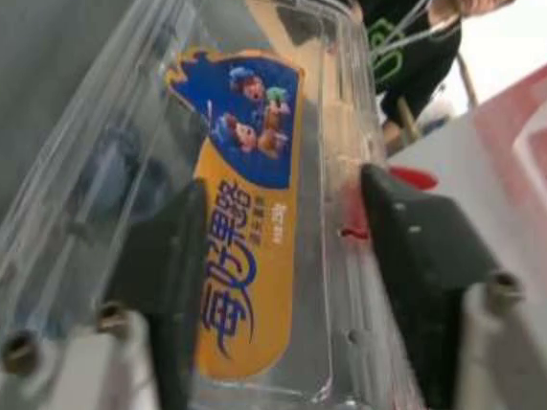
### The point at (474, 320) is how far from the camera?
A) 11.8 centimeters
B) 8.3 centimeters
B)

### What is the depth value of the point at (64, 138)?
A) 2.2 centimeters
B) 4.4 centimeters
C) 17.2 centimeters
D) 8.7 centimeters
C)

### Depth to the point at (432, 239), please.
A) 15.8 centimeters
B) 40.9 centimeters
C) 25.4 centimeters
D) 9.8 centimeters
D)

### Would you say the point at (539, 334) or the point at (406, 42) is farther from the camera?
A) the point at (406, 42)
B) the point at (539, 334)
A)

